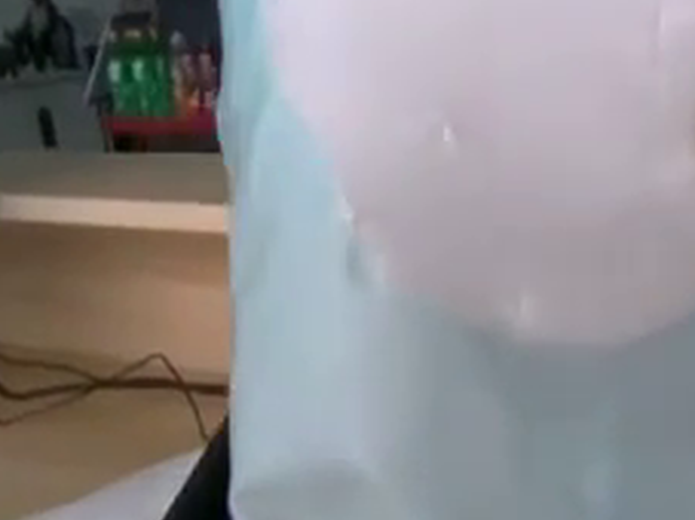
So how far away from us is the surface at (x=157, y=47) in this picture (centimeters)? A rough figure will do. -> It's about 249 cm away.
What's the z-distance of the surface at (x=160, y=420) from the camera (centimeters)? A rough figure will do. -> Maybe 77 cm.
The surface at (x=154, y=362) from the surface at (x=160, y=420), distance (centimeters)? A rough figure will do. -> Approximately 10 cm.
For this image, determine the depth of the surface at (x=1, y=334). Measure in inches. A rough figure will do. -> It's 38 in away.
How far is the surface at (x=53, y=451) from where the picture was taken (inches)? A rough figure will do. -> Looks like 30 in.
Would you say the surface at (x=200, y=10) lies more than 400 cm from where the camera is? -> Nope.
